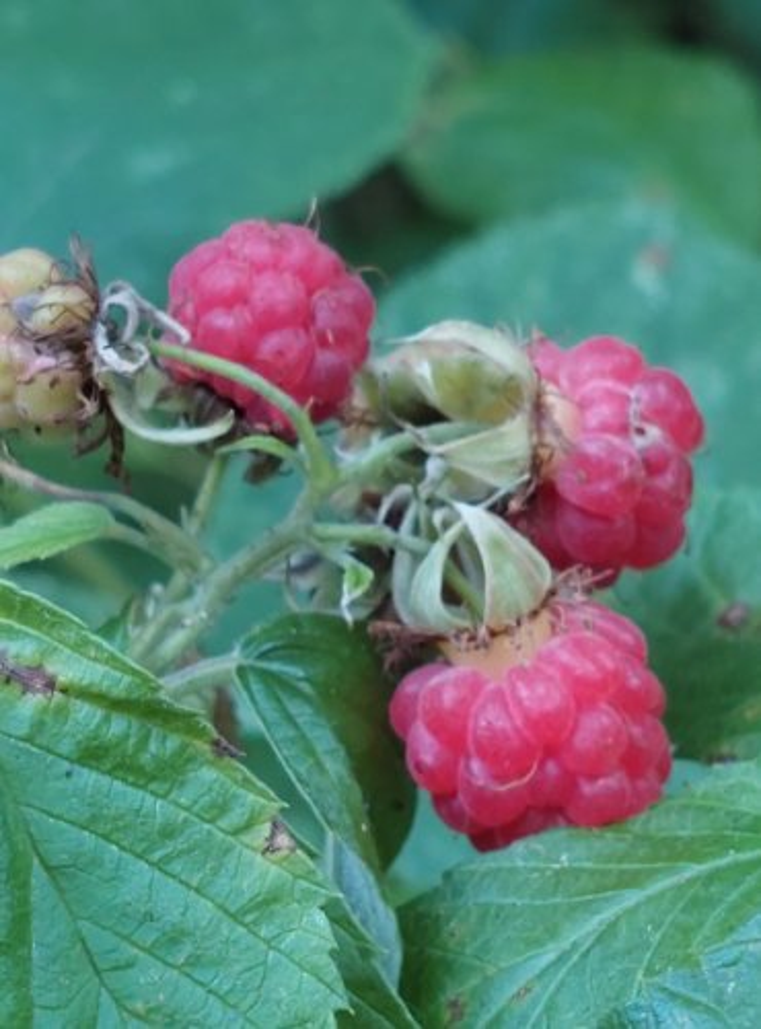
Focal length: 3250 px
Prompt: Give your best guess for how wide the ripe red raspberry at pixel (539,729) is. [inches]
Response: 0.6 in

Prompt: Range to the green leaf at pixel (332,727) in inches?
Response: 7.9 in

Prompt: Let me know the depth of the ripe red raspberry at pixel (539,729). [inches]
Response: 7.7 in

